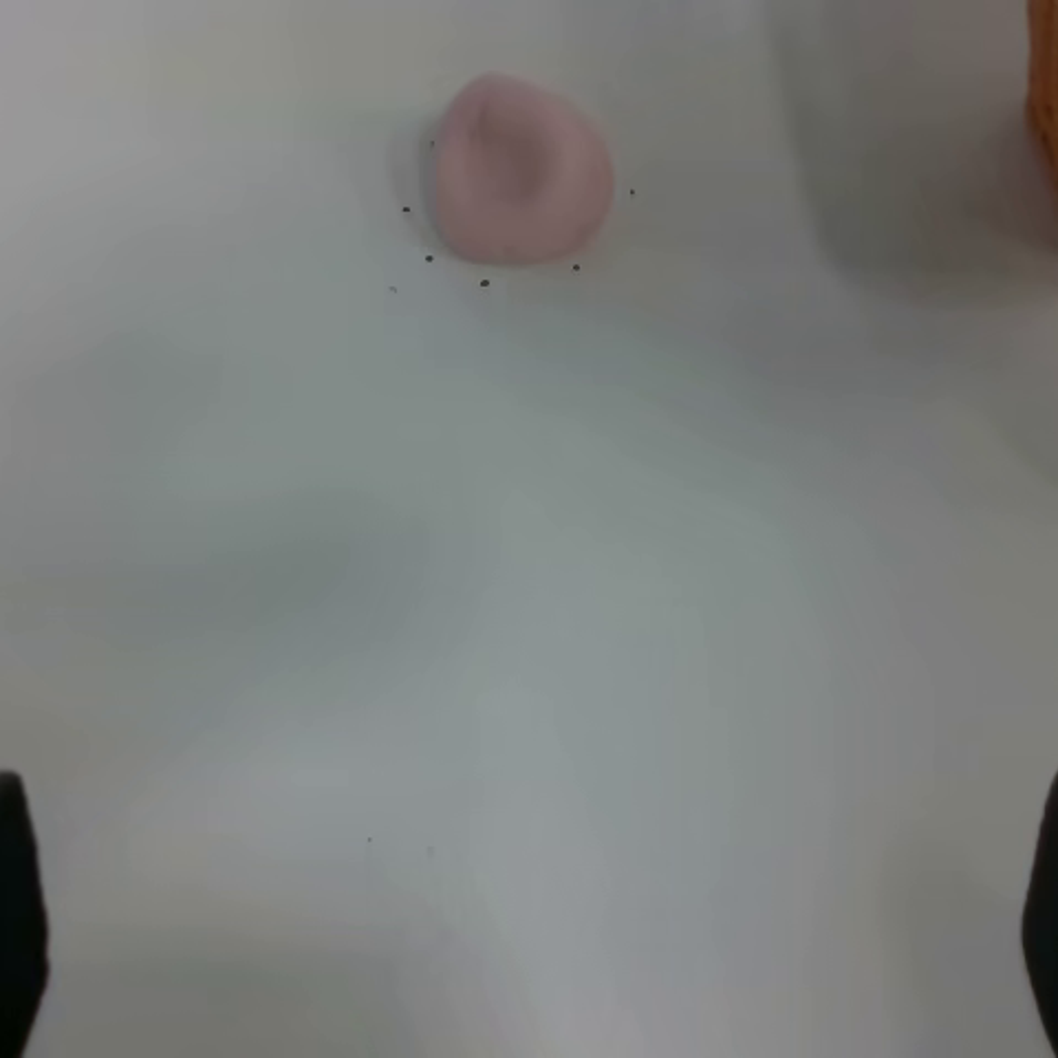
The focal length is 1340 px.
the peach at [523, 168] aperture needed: 6.9 centimetres
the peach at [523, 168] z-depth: 48.3 centimetres
